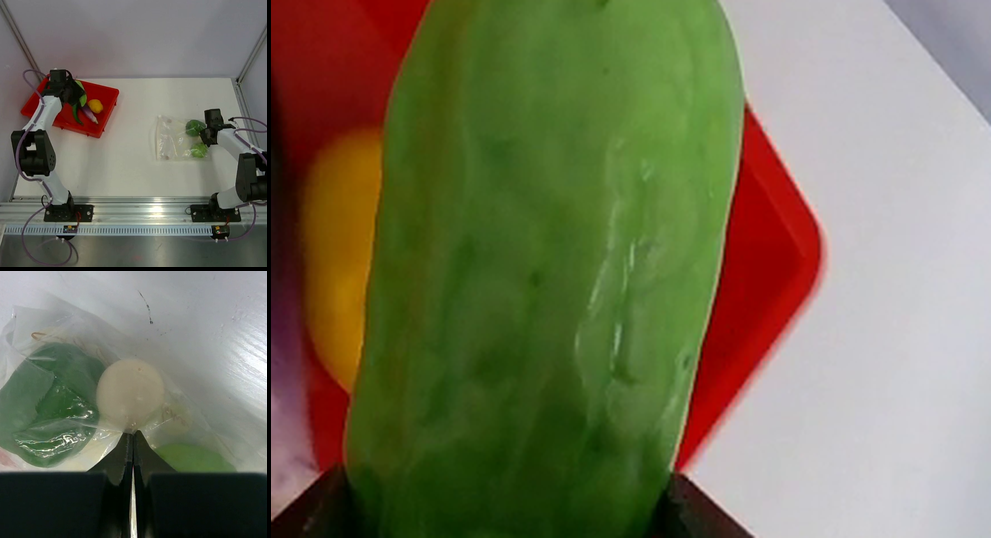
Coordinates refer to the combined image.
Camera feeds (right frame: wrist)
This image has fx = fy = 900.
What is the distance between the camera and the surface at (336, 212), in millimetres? Roughly 250mm from the viewpoint.
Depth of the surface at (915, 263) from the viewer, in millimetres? Its depth is about 498mm.
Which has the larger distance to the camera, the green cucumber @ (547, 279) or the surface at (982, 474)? The farther one is the surface at (982, 474).
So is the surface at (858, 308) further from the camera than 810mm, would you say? No
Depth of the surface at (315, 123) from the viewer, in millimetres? That's 286mm.
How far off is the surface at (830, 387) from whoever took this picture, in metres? Depth: 0.460m.
